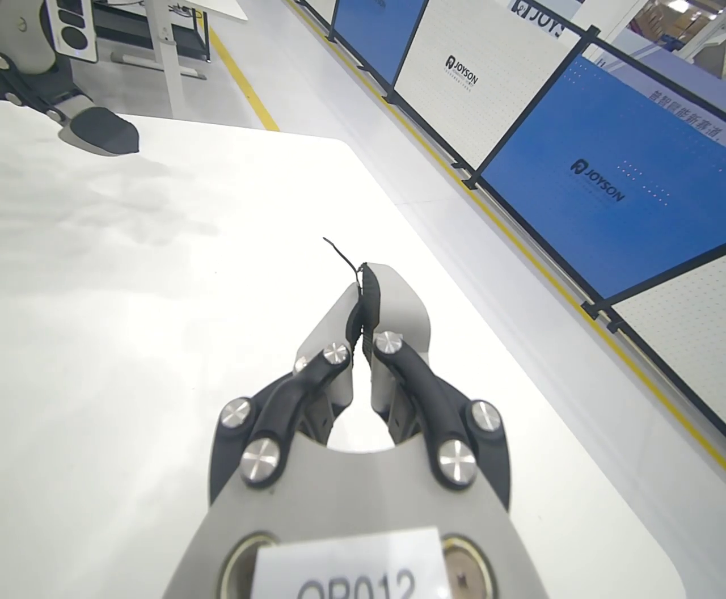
farther from camera (the counter at pixel (170,237) vs the spot at pixel (176,431)): the counter at pixel (170,237)
depth to the spot at pixel (638,233): 1611 millimetres
the spot at pixel (173,498)-to-spot at pixel (109,173) depth gap: 136 millimetres
the counter at pixel (170,237) to the spot at pixel (176,431) dist: 232 millimetres
the spot at pixel (371,150) z-depth: 1991 millimetres
